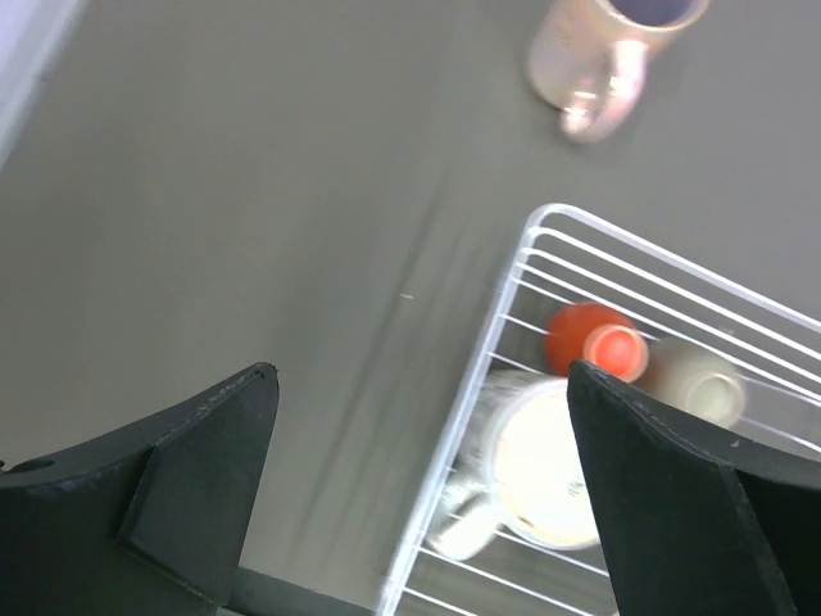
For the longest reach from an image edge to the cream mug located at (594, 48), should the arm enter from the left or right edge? Left.
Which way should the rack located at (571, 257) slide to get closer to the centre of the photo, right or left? Left.
